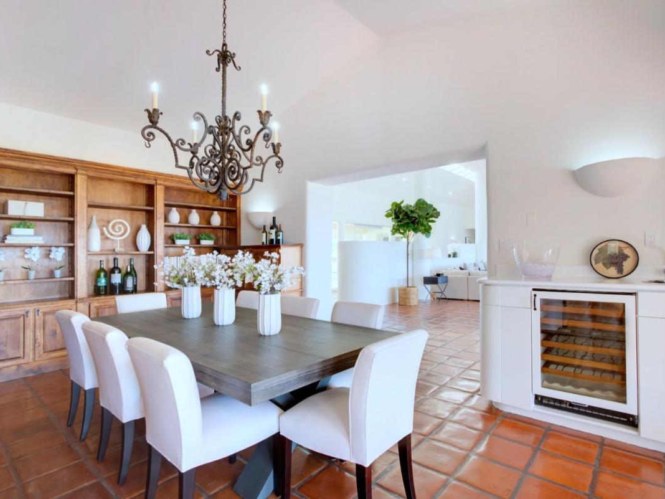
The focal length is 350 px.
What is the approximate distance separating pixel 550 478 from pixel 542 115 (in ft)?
8.43

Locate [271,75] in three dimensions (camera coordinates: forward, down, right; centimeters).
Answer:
(405, -201, -70)

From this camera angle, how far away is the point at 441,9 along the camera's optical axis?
3.06 m

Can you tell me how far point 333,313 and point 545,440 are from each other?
1620mm

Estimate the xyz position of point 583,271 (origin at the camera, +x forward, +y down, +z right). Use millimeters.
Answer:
(2607, 173, 1942)

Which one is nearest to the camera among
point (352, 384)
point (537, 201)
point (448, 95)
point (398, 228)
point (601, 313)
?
point (352, 384)

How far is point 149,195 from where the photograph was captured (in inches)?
182

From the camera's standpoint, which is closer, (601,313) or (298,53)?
(601,313)

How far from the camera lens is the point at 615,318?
217cm

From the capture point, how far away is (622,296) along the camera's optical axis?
83.3 inches

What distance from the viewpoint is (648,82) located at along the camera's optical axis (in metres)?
2.38

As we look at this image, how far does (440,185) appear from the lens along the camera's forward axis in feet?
35.6

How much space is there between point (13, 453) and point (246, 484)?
61.6 inches

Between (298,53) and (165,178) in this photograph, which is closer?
(298,53)

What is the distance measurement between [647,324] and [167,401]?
264 centimetres

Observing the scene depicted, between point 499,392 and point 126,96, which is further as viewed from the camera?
point 126,96

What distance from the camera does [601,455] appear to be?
78.6 inches

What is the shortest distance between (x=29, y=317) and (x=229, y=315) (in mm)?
2475

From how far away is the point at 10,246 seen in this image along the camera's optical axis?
3.68 m

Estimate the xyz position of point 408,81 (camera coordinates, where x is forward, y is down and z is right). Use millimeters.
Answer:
(3625, -1768, 808)

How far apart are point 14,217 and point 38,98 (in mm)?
1214

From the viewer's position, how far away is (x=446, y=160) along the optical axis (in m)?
3.55

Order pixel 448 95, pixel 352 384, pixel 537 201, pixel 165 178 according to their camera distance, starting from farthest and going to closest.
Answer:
pixel 165 178
pixel 448 95
pixel 537 201
pixel 352 384
